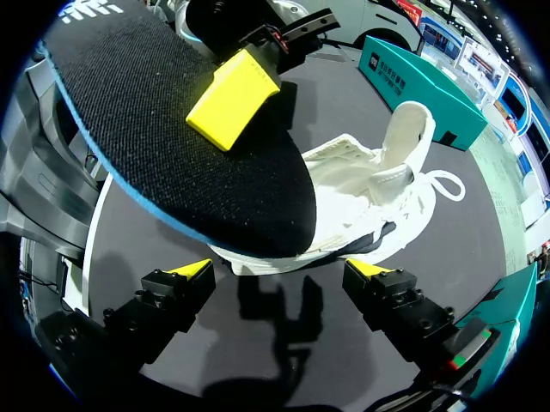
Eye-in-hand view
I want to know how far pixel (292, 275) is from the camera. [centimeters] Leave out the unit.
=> 19.1
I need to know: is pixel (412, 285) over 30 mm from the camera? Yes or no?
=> Yes
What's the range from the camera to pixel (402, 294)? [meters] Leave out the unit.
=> 0.062
